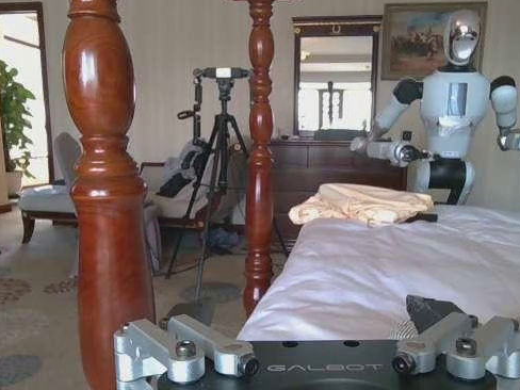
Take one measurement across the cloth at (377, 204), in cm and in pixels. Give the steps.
Real size ≈ 47.3 cm
Opposite edges: (302, 203), (433, 205)
Size in pixels = sqrt((433 - 302)^2 + (205 - 203)^2) = 131 px
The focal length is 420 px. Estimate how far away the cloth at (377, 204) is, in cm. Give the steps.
Distance = focal length * real size / size in pixels = 420 * 47.3 / 131 = 151.6 cm
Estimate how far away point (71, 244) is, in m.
3.401
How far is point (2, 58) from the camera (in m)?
4.302
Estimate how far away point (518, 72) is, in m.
3.435
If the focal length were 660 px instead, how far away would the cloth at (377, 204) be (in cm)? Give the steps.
Distance = focal length * real size / size in pixels = 660 * 47.3 / 131 = 238.3 cm
